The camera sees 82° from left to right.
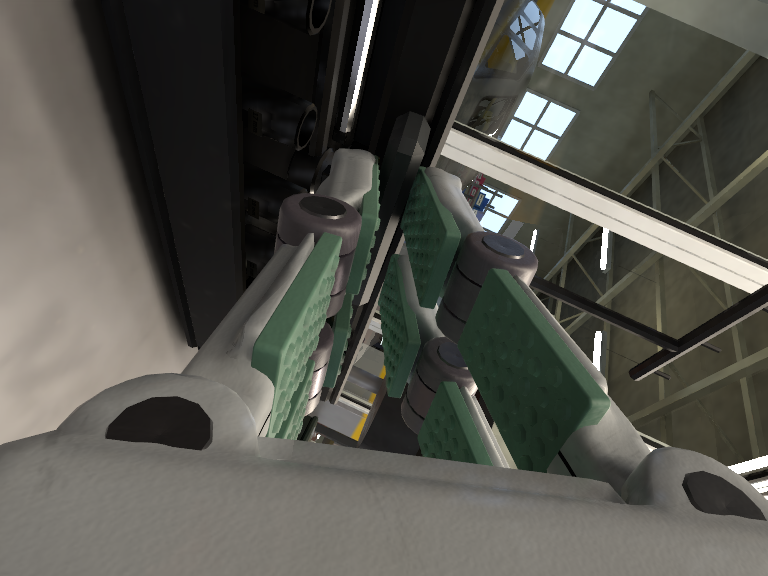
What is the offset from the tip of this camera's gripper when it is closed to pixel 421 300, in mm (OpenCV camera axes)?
(10, 11, -26)

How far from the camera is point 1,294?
0.146 m

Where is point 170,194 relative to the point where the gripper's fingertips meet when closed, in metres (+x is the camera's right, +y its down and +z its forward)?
(-0.089, -0.032, 0.058)

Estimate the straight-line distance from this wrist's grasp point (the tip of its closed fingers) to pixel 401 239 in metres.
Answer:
0.042

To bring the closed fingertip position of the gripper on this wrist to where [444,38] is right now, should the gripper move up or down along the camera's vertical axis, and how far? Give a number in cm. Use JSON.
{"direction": "up", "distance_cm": 5.4}

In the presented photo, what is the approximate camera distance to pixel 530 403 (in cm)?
6.9

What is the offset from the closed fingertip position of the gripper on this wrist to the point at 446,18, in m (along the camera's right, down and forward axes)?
(0.016, -0.057, -0.022)

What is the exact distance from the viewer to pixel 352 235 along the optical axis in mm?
83

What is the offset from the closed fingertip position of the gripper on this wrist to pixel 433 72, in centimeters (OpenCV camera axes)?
(1.4, -4.9, -1.2)

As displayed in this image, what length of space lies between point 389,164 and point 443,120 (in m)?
0.022

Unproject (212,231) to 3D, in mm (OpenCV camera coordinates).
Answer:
(-76, -25, 196)

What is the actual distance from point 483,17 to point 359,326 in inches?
5.84

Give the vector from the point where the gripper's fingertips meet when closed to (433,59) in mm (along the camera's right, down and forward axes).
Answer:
(14, -51, -14)

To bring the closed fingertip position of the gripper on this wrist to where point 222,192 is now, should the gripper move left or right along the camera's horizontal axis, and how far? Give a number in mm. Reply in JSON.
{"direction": "left", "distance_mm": 62}

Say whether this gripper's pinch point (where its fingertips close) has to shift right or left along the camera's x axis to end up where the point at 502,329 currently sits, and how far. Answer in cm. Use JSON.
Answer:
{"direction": "right", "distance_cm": 2.2}

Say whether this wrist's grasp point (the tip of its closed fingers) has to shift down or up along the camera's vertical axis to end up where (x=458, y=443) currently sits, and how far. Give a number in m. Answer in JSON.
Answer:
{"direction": "down", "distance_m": 0.039}

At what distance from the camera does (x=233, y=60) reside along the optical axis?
132 mm

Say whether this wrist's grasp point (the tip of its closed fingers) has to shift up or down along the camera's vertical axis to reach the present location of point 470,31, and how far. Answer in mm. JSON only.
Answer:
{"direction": "up", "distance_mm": 55}

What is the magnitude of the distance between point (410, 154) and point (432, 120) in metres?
0.020

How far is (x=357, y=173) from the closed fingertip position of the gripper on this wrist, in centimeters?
2.9
